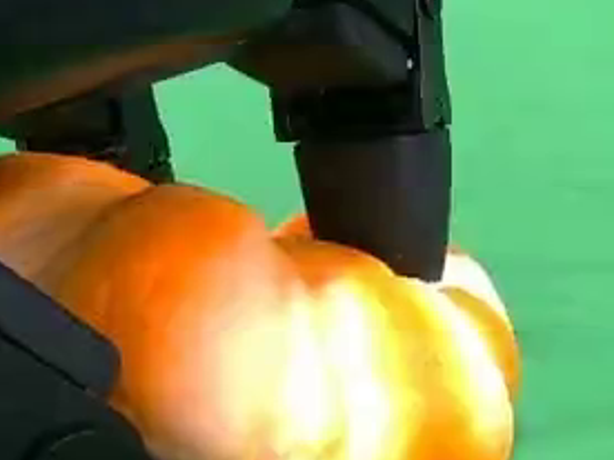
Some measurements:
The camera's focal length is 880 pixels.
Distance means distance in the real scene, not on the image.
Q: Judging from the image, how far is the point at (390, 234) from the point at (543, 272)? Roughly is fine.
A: ~0.08m.
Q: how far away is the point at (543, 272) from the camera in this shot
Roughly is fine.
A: ~0.20m.
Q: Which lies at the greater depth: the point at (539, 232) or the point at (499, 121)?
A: The point at (499, 121).
